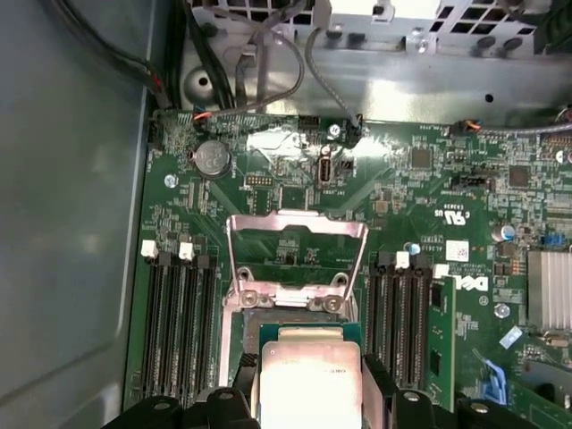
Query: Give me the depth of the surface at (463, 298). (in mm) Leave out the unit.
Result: 201
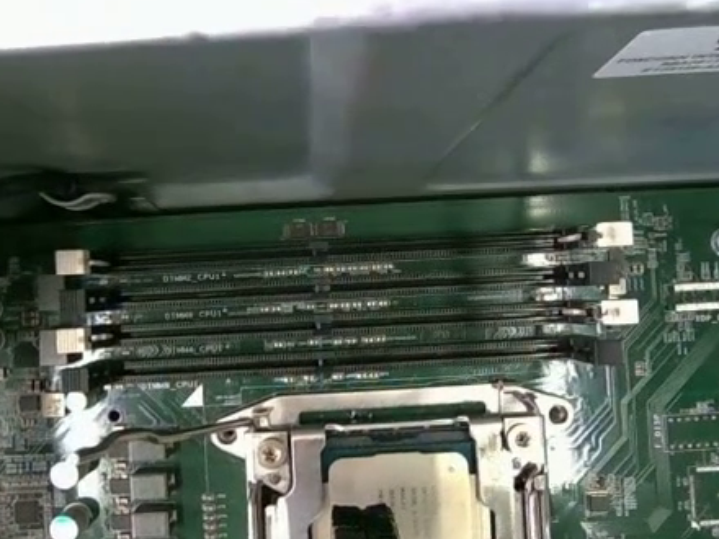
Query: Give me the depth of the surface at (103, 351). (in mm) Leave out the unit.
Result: 176
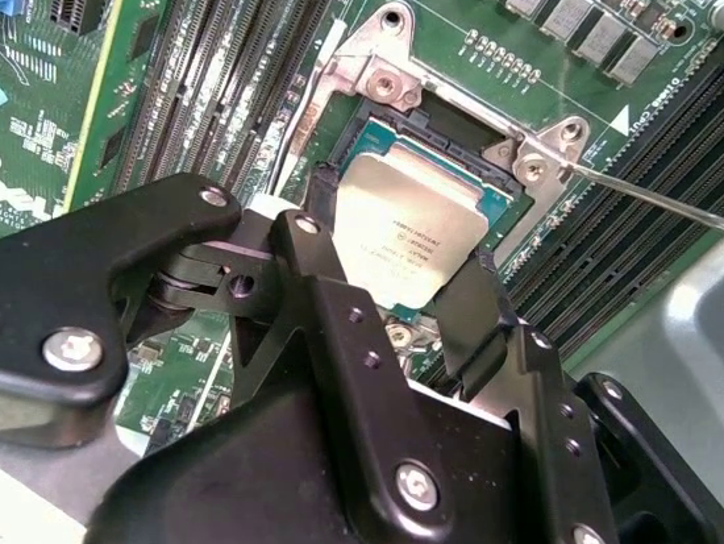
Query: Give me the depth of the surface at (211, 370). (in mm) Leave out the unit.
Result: 197
